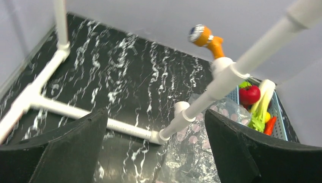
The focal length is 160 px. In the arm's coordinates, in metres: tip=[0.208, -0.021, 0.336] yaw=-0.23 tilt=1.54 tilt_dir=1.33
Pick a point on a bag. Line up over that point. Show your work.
Bag: at (198, 152)
Where the gripper would land: (108, 178)
Gap right in the image ≈ 0.260 m
Gap up in the image ≈ 0.092 m
Image right, in the arm's axes = (cos(yaw), sin(yaw)) = (cos(-0.23), sin(-0.23)) = (0.974, -0.228)
Image up, in the arm's axes = (-sin(yaw), cos(yaw)) = (0.228, 0.974)
Move = gap right × image right + gap up × image up = 0.260 × (0.974, -0.228) + 0.092 × (0.228, 0.974) = (0.274, 0.030) m
New position = tip + move = (0.208, -0.021) + (0.274, 0.030) = (0.482, 0.009) m
Length of the move = √(0.274² + 0.030²) = 0.276 m
Lined up already (within 0.02 m)? 0.276 ≥ 0.02, so no
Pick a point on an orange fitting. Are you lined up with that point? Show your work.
Orange fitting: at (207, 38)
Where the gripper would land: (108, 178)
Gap right in the image ≈ 0.103 m
Gap up in the image ≈ 0.187 m
Image right, in the arm's axes = (cos(yaw), sin(yaw)) = (cos(-0.23), sin(-0.23)) = (0.974, -0.228)
Image up, in the arm's axes = (-sin(yaw), cos(yaw)) = (0.228, 0.974)
Move = gap right × image right + gap up × image up = 0.103 × (0.974, -0.228) + 0.187 × (0.228, 0.974) = (0.143, 0.159) m
New position = tip + move = (0.208, -0.021) + (0.143, 0.159) = (0.351, 0.138) m
Length of the move = √(0.143² + 0.159²) = 0.214 m
Lined up (within 0.02 m)? 0.214 ≥ 0.02, so no
